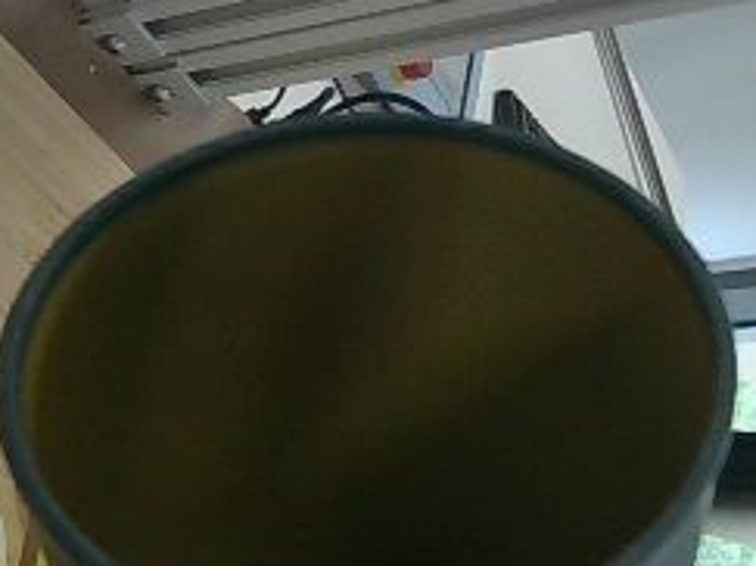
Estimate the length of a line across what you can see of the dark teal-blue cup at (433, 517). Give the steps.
Physical size ~ 6.6 cm
Opposite edges: (35, 517), (701, 517)
Size in pixels = 701 - 35 = 666 px
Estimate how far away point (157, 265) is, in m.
0.188
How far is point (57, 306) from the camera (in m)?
0.174
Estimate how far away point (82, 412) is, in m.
0.183
